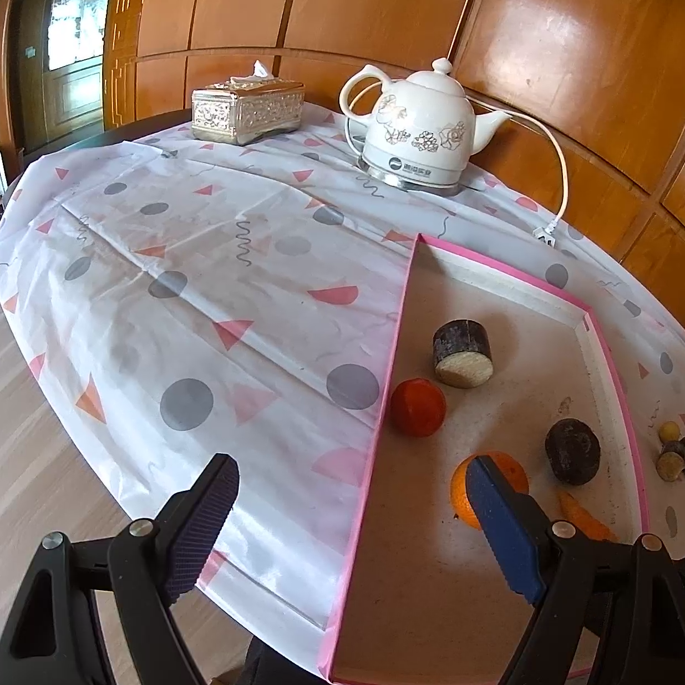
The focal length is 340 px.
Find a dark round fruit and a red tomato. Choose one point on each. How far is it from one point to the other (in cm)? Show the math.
Dark round fruit: at (572, 451), depth ≈ 16.6 cm
Red tomato: at (416, 406), depth ≈ 16.5 cm
Difference in the image plane ≈ 10.2 cm
Depth difference = 16.6 − 16.5 = 0.1 cm
Total distance = √(difference in the image plane² + depth difference²) = √(10.2² + 0.1²) = 10.2 cm
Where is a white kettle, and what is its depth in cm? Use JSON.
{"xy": [424, 128], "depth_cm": 33.6}
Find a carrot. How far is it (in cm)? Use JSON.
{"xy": [584, 519], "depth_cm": 15.0}
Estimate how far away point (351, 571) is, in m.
0.105
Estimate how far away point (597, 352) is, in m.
0.240
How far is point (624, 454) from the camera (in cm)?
17.7
